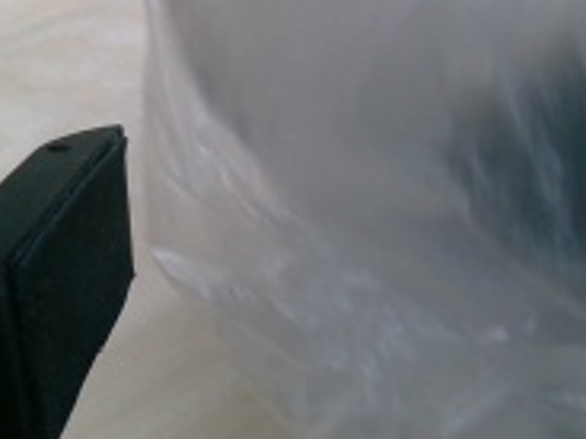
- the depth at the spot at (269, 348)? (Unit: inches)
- 7.4 in
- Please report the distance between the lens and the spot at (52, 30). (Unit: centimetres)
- 20.9 cm
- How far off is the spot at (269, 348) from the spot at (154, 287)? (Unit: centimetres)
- 3.7 cm
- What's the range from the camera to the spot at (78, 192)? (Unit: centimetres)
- 8.7 cm
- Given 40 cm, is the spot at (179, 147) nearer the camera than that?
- yes
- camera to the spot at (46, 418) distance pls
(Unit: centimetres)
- 8.0 cm
